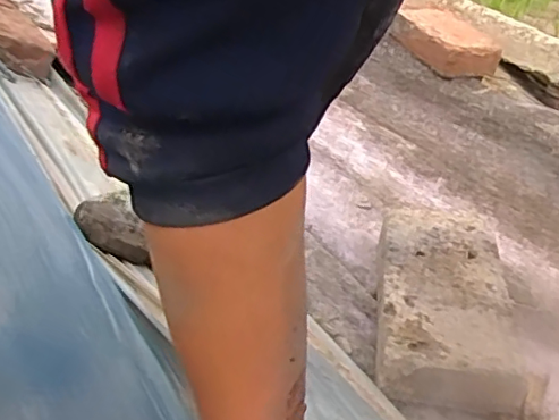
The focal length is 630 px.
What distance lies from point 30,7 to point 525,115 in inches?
38.76

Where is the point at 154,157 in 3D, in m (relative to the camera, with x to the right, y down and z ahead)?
(-0.046, -0.019, 0.230)

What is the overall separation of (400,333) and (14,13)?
3.041 ft

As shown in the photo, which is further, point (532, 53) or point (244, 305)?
point (532, 53)

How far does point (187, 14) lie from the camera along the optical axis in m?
0.188

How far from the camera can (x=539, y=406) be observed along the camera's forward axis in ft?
1.737

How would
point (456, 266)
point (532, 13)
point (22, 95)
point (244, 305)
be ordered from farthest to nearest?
point (532, 13)
point (22, 95)
point (456, 266)
point (244, 305)

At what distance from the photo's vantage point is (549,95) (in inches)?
46.18

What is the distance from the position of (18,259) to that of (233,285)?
1.039 m

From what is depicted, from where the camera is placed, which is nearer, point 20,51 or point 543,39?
point 20,51

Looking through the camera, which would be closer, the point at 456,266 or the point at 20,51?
the point at 456,266

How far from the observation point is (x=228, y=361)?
0.285 m

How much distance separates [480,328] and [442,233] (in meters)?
0.136

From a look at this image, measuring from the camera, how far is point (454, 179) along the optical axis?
2.744 ft

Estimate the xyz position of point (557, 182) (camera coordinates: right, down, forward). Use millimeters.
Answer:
(366, -37, 844)

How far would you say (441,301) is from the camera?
0.559 meters

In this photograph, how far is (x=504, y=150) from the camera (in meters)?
0.921

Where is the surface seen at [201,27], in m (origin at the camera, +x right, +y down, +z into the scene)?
(-0.024, -0.055, 0.193)

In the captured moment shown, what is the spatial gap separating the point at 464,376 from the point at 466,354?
1.7 cm

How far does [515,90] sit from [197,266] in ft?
3.213

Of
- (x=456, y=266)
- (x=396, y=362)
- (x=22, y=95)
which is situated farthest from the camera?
(x=22, y=95)

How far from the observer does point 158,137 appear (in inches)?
8.87

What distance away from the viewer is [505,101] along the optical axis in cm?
106.3
